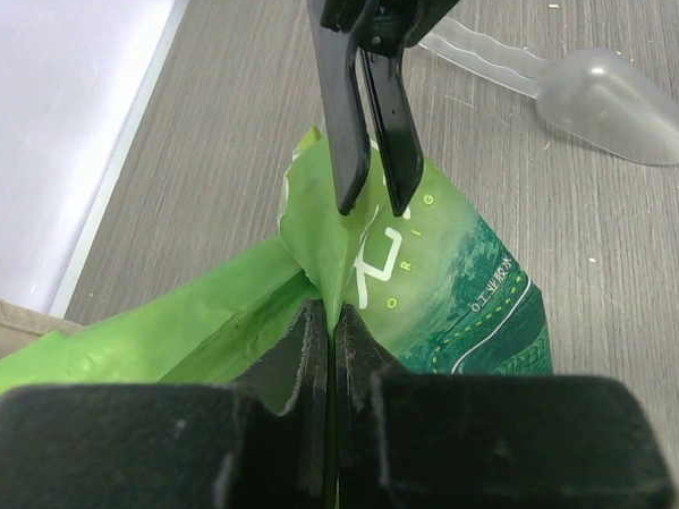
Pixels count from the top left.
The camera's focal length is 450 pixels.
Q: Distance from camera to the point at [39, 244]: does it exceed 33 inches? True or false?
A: False.
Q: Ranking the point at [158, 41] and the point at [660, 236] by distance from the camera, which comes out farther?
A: point at [158, 41]
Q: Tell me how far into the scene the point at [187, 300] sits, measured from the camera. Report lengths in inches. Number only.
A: 5.6
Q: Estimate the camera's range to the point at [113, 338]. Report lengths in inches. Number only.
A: 5.2
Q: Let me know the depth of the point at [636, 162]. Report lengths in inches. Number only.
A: 12.4
